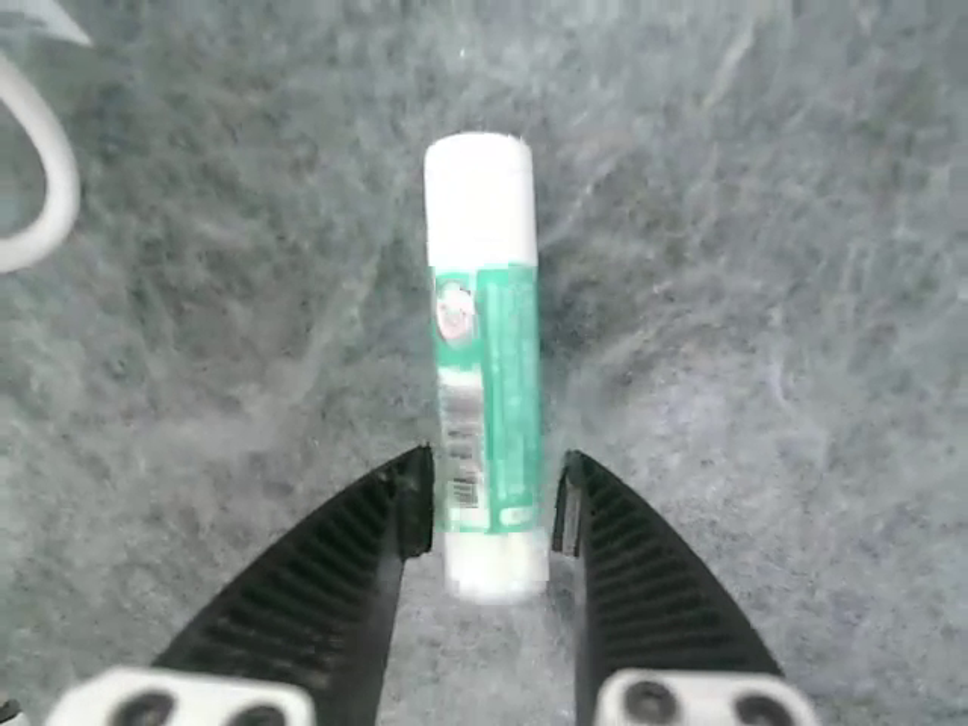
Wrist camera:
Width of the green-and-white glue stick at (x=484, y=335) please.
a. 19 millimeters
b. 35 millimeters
a
